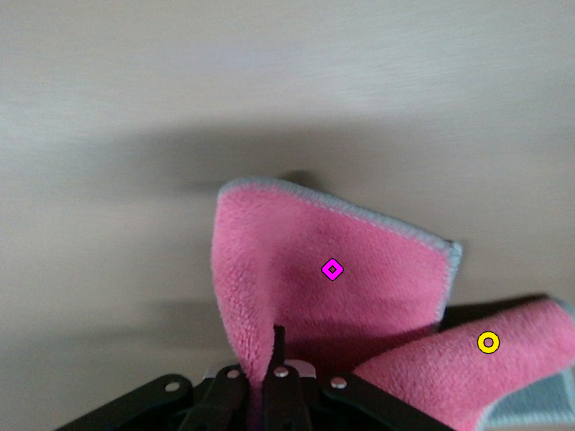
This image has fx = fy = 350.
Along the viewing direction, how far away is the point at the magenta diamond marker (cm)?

14.9 cm.

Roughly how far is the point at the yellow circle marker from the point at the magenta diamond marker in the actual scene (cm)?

7.0 cm.

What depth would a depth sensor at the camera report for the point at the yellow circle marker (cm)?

14.2 cm.

